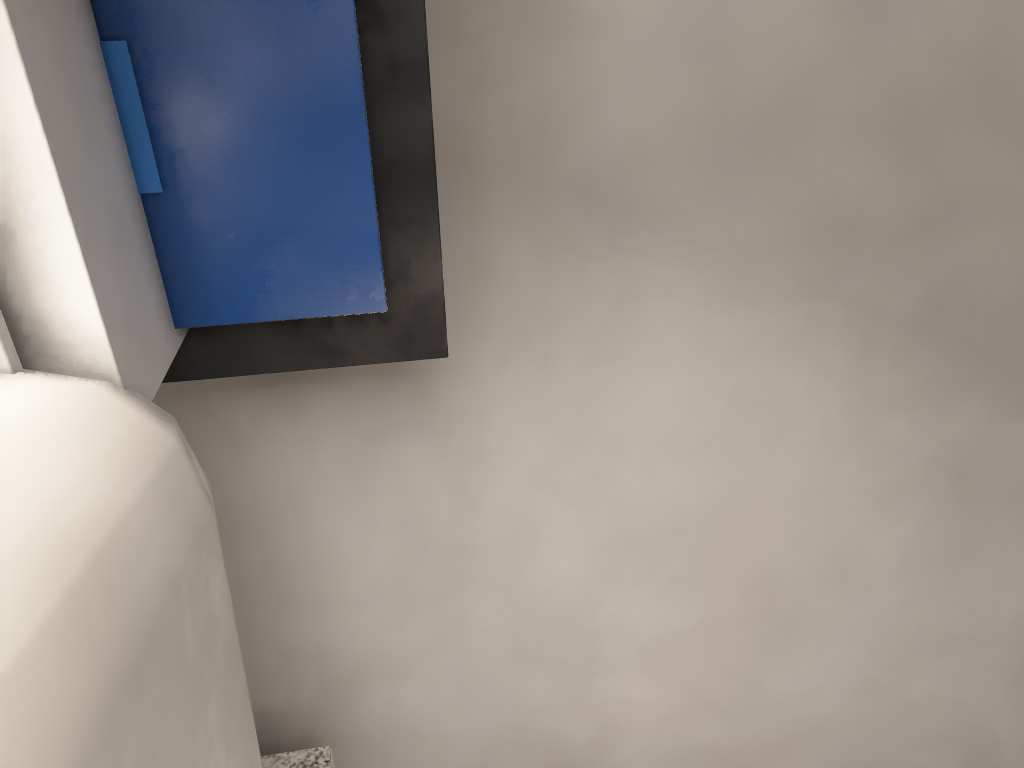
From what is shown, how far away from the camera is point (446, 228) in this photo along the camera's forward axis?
3.420 ft

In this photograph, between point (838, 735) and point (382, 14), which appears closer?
point (382, 14)

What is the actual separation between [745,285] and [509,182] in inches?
16.11

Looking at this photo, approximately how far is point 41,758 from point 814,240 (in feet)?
3.70

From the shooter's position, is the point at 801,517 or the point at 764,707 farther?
the point at 764,707

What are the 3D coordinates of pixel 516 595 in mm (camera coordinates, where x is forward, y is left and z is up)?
(1397, -8, -394)

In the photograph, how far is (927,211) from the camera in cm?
115.3

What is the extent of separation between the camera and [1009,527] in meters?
1.53

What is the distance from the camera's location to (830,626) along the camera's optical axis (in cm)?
158.8

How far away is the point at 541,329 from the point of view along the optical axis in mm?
1141

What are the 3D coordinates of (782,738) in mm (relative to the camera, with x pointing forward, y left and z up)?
(1754, -633, -830)

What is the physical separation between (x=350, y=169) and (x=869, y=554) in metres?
1.31

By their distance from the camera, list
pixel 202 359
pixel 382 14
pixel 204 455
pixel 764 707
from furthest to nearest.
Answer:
1. pixel 764 707
2. pixel 204 455
3. pixel 202 359
4. pixel 382 14

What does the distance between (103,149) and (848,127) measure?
952mm

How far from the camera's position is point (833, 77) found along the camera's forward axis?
3.379ft

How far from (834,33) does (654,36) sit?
9.87 inches

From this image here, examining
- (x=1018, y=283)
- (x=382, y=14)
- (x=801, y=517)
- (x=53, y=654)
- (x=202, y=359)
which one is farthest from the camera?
(x=801, y=517)

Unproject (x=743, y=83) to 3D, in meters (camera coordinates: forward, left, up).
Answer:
(1.014, -0.313, 0.406)

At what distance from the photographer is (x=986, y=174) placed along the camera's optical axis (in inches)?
44.84

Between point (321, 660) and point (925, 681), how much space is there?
1.37 meters

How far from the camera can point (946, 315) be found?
1.25 m

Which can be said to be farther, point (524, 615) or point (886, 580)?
point (886, 580)

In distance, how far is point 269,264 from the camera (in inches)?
27.43
